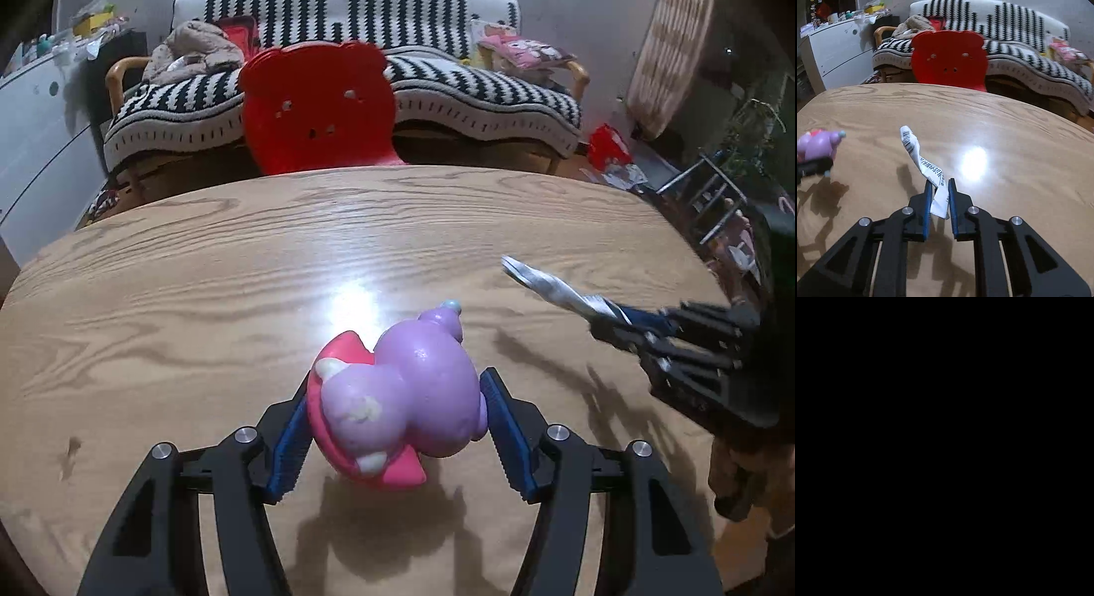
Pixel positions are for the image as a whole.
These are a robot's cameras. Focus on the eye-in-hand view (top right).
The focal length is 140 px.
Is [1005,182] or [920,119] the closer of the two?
[1005,182]

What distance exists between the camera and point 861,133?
0.22 meters

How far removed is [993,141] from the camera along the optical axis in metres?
0.20

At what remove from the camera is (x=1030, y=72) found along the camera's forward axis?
58.2 cm

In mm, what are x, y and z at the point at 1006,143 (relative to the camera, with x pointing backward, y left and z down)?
(-199, -92, -7)

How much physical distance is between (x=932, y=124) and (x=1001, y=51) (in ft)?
2.34

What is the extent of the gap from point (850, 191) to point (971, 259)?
16.9 centimetres

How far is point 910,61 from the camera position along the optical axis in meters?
0.76

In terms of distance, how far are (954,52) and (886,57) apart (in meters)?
0.58

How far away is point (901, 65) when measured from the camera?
2.648 feet

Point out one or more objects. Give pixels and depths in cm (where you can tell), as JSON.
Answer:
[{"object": "white cabinet", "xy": [834, 53]}, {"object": "crumpled white paper receipt", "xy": [925, 164], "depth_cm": 12.3}]

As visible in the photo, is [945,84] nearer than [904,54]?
Yes

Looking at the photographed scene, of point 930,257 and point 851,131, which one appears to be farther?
point 851,131

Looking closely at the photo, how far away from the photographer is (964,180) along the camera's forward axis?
0.16 meters

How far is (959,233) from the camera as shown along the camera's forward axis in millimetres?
63

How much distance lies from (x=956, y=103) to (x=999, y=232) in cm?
24.0

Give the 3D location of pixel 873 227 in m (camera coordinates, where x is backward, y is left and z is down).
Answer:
(-0.063, 0.040, 0.045)

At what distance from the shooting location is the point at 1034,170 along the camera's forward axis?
6.62 inches
